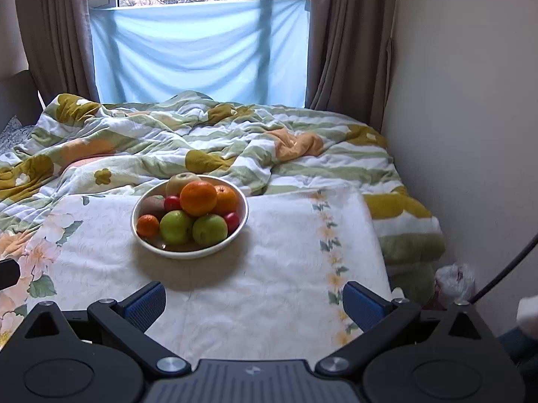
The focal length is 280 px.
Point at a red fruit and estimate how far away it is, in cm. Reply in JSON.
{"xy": [172, 203], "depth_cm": 43.0}
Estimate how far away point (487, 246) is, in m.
0.593
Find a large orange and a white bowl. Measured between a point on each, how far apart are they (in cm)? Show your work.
Large orange: at (199, 194), depth ~ 40.9 cm
White bowl: at (157, 247), depth ~ 41.7 cm
Offset in the image plane ~ 10.5 cm
Depth offset = 41.7 - 40.9 = 0.8 cm
Straight-line distance = sqrt(offset in the image plane**2 + depth offset**2) = sqrt(10.5**2 + 0.8**2) = 10.5 cm
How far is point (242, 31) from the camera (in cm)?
129.8
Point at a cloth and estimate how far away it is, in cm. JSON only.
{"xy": [352, 22], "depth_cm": 107.8}
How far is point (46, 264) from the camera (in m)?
0.391
